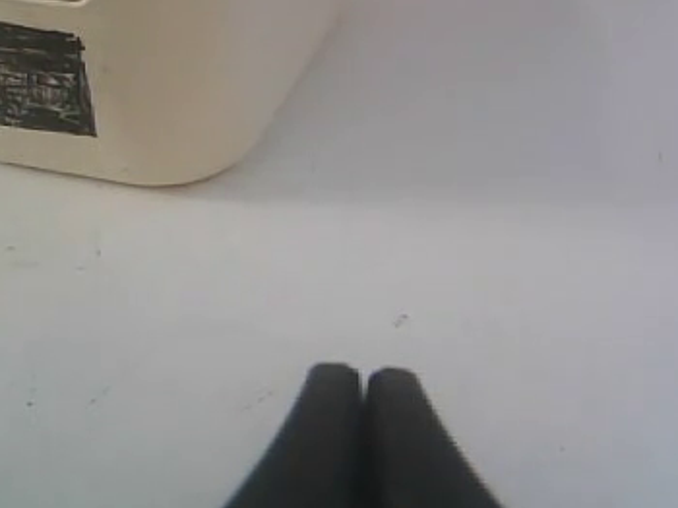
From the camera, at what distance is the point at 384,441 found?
9.7 cm

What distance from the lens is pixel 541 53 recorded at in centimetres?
49.7

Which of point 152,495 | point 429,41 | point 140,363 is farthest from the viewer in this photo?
point 429,41

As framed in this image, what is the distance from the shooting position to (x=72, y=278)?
14.45 inches

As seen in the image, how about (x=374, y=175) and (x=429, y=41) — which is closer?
(x=374, y=175)

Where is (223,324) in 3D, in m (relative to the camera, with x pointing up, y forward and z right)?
(-0.025, 0.344, -0.041)

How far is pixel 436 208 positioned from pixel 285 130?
0.303ft

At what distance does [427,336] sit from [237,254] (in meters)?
0.086

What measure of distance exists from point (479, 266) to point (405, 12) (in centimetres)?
23.1

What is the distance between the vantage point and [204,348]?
335 mm

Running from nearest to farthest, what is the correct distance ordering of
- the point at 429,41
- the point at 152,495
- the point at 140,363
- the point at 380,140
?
the point at 152,495
the point at 140,363
the point at 380,140
the point at 429,41

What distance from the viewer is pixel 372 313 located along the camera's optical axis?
345 millimetres

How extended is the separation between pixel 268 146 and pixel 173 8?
0.341 ft

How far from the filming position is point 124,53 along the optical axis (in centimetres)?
35.5

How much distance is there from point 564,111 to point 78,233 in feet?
0.754

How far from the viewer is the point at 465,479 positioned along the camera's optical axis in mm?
90

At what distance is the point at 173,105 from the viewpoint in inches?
14.77

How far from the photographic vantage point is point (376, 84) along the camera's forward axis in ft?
1.567

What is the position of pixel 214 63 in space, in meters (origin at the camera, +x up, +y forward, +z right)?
(0.075, 0.371, -0.049)

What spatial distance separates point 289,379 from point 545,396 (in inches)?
3.29

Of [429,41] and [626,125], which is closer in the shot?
[626,125]

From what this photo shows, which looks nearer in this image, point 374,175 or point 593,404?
point 593,404

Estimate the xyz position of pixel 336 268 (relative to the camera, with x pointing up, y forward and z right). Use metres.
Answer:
(-0.005, 0.365, -0.001)
